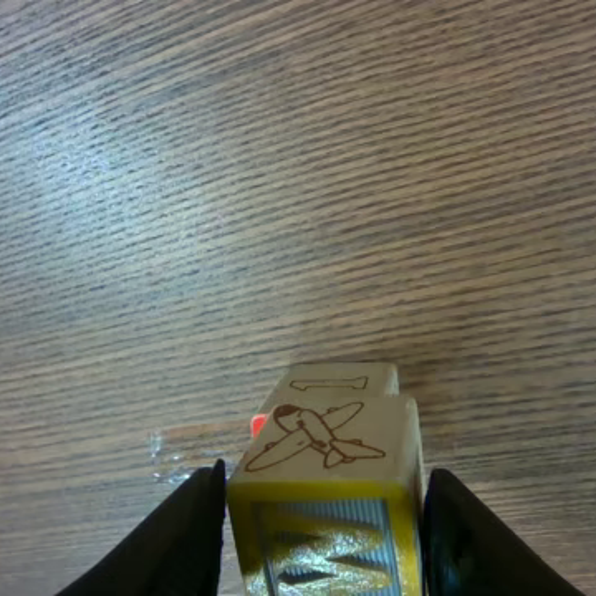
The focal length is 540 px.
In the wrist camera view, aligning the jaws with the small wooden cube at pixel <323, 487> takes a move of 0 cm to the right and 1 cm up.
